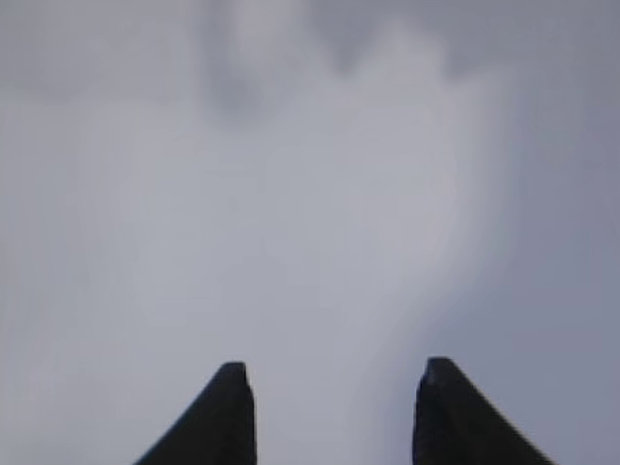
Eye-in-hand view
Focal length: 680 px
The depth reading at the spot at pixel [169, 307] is 27.3 centimetres.
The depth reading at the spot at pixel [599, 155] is 22.0 centimetres.
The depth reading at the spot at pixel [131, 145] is 25.0 centimetres.
